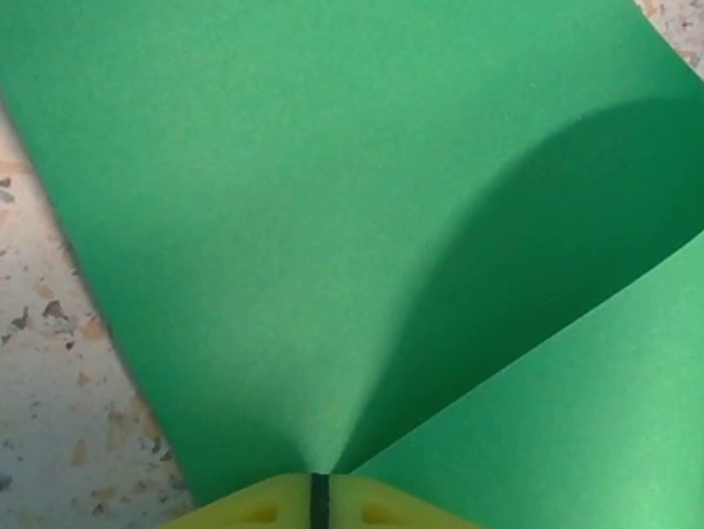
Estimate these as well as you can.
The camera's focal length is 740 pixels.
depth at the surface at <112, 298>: 3.5 inches
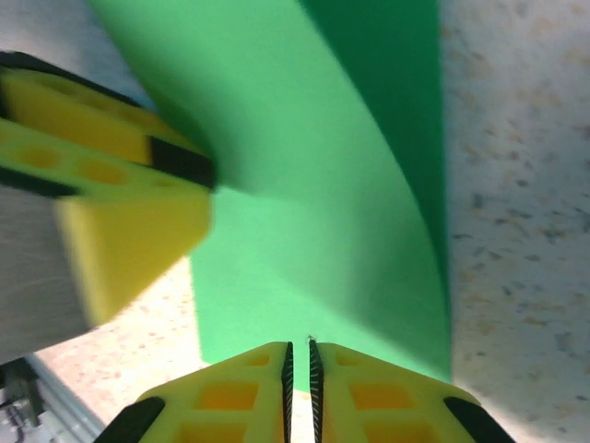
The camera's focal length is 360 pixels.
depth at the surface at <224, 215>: 4.9 inches
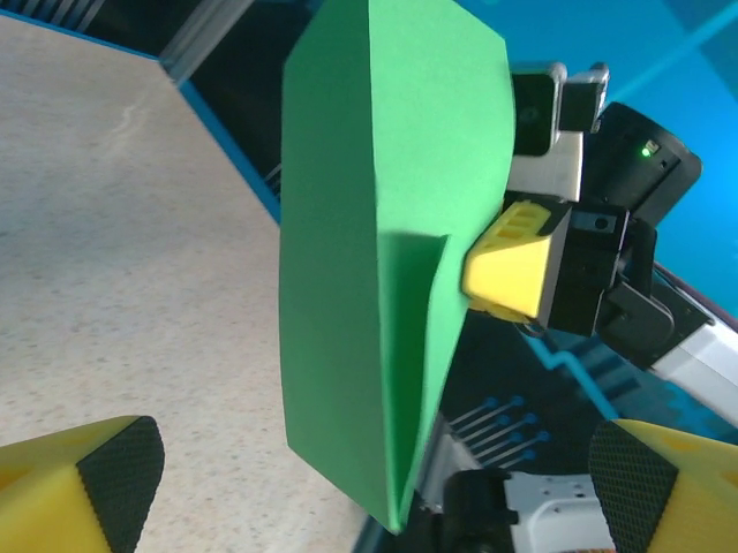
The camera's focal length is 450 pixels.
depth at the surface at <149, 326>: 16.5 inches
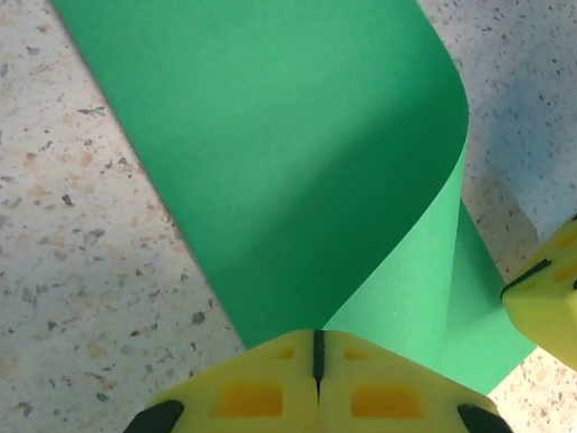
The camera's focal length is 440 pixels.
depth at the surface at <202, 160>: 5.3 inches
